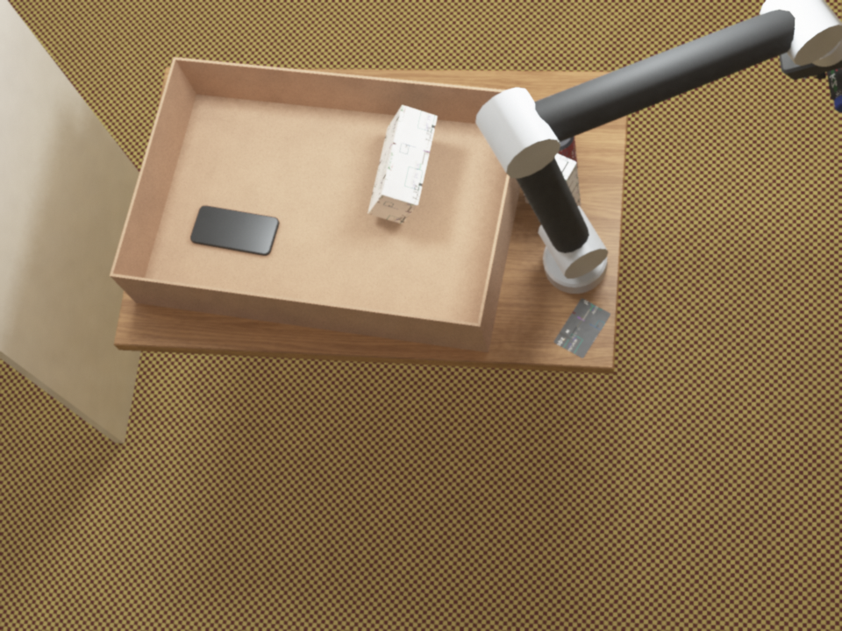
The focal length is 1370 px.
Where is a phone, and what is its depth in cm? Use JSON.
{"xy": [235, 230], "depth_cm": 228.1}
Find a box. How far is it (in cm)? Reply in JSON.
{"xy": [403, 165], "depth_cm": 217.2}
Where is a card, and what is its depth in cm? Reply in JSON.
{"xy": [581, 328], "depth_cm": 213.9}
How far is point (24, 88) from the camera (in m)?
2.37
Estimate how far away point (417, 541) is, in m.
2.70
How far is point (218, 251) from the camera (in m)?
2.28
